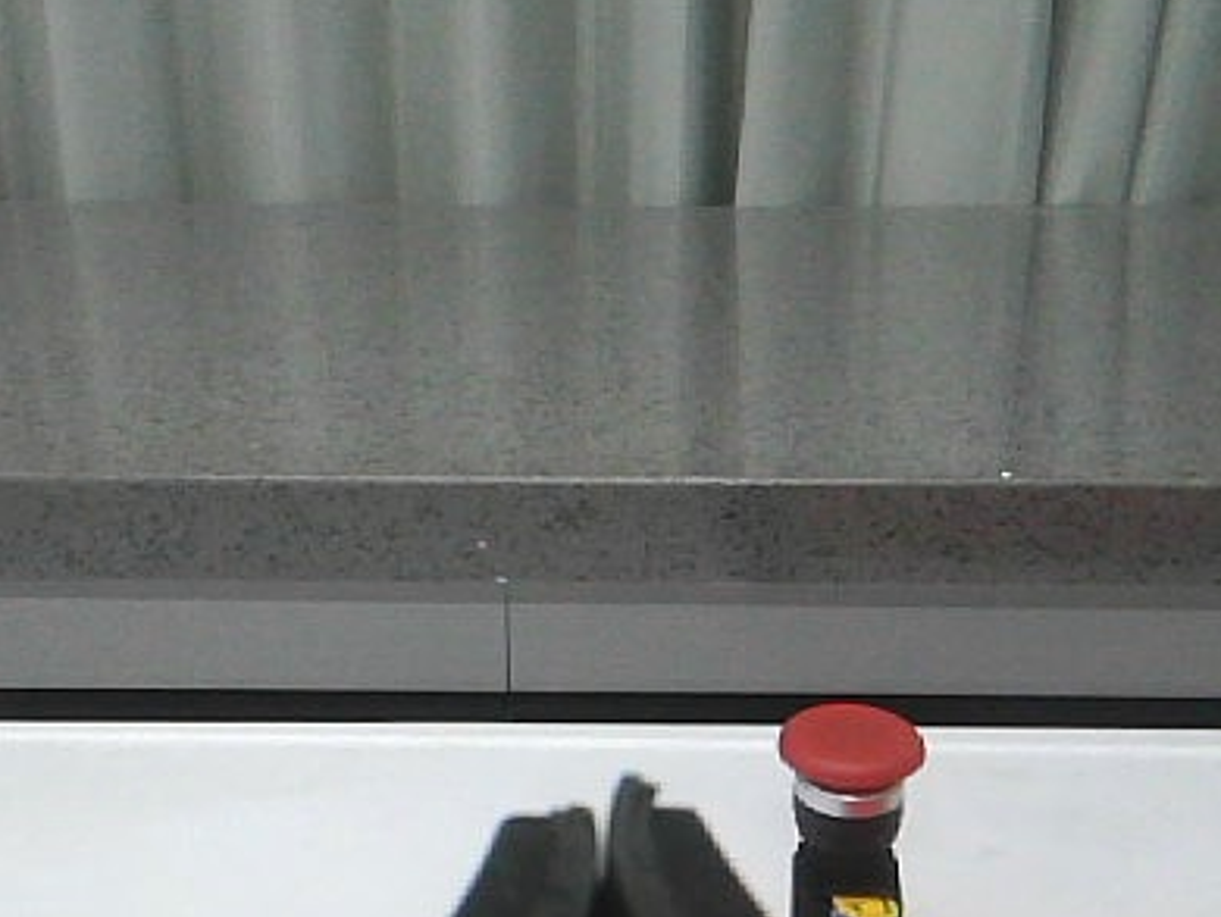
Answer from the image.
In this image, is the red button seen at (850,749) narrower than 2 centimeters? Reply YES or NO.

NO

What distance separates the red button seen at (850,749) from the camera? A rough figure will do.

40 centimeters.

